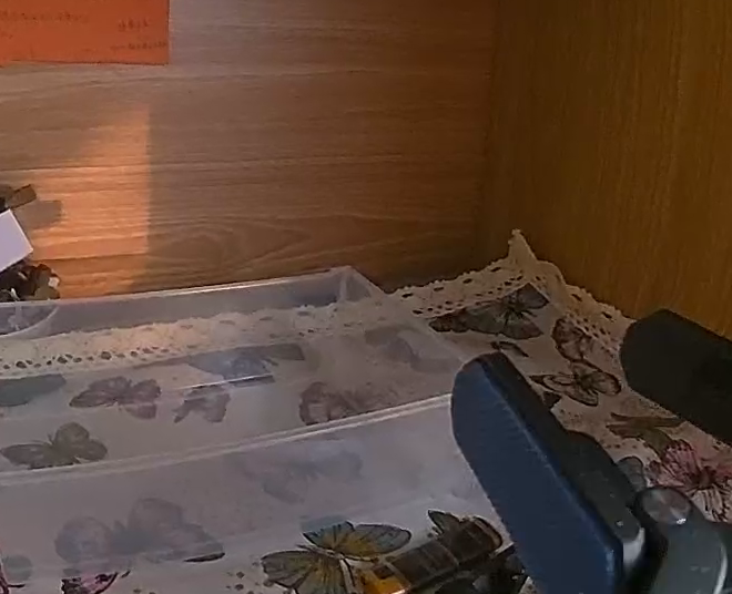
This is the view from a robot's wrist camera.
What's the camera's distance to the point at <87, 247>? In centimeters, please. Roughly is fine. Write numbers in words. forty-nine centimetres
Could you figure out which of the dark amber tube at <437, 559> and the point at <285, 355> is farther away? the point at <285, 355>
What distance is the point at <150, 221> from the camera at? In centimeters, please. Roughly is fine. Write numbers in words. fifty centimetres
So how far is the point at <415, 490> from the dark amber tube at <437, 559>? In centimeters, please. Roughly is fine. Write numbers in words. five centimetres
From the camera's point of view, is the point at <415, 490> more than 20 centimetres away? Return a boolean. true
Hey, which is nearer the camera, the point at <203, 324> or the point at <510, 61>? the point at <203, 324>
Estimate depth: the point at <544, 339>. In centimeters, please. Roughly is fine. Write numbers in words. fifty-six centimetres
